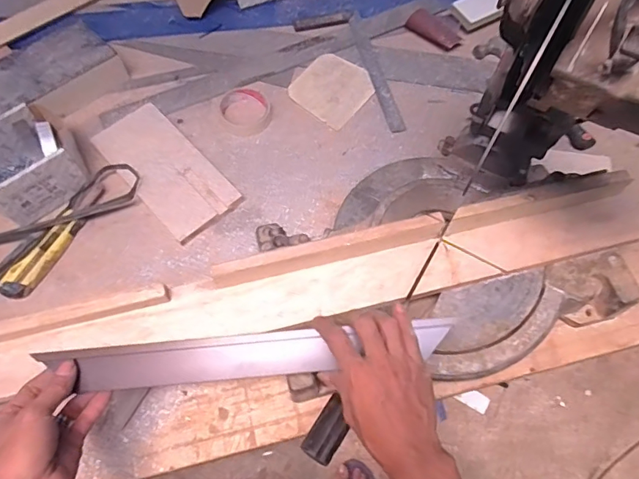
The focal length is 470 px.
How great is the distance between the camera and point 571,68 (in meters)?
0.328

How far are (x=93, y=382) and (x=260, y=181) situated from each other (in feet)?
1.246

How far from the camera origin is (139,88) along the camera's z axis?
32.62 inches

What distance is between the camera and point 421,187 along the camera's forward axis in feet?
2.067

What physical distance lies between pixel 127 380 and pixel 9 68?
1.859ft

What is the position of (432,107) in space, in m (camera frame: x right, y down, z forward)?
(0.193, -0.226, 0.802)

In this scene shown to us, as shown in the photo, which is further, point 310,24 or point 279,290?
point 310,24

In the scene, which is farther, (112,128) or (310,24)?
(310,24)

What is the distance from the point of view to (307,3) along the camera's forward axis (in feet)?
3.005

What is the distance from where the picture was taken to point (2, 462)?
1.353 feet

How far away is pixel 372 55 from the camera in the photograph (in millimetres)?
863

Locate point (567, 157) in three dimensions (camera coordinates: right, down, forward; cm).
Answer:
(40.3, -13.3, 75.7)

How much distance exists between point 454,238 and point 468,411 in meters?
0.925

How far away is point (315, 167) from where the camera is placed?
0.766m

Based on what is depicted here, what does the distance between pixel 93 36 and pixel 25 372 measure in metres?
0.572

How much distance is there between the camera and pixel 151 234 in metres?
0.707

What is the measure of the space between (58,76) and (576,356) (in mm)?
886

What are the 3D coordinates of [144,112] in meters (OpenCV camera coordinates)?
(-0.284, -0.206, 0.774)

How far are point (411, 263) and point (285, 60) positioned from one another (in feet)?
1.582

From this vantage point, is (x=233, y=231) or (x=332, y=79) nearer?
(x=233, y=231)

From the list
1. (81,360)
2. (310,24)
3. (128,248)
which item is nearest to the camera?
(81,360)

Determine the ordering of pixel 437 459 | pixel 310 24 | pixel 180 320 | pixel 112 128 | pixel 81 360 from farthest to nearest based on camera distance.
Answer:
pixel 310 24, pixel 112 128, pixel 180 320, pixel 81 360, pixel 437 459

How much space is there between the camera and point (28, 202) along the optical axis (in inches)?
26.77
